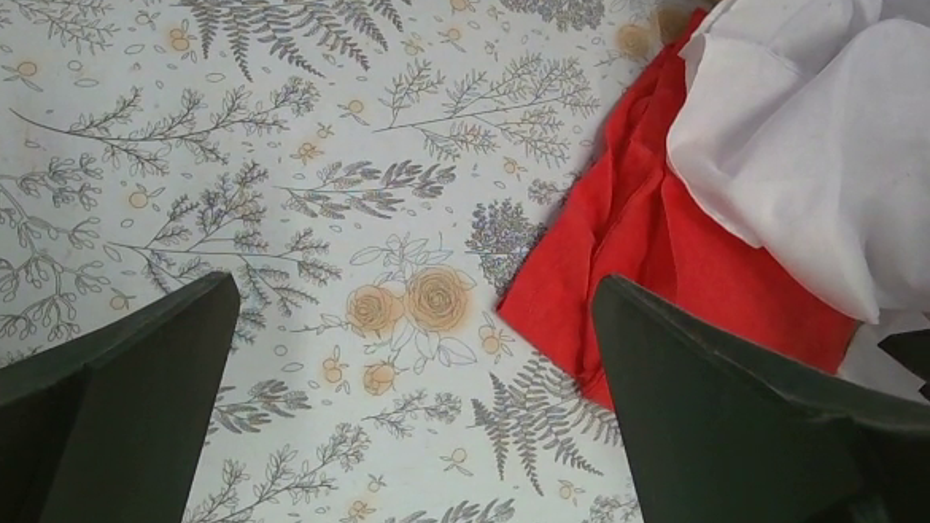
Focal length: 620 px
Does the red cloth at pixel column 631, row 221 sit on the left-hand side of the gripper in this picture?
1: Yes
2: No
2: No

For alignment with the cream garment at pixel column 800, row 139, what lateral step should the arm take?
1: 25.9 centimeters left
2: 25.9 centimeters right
2: 25.9 centimeters right

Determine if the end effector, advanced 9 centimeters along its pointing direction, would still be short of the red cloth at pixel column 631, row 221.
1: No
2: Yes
2: Yes

